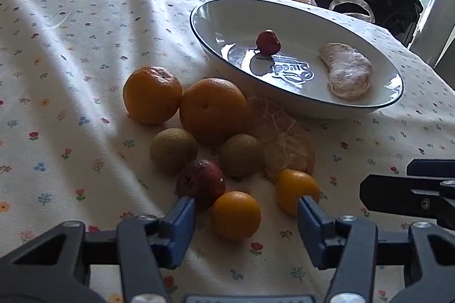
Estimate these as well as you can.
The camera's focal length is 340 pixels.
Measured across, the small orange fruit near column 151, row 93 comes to 3.8 cm.
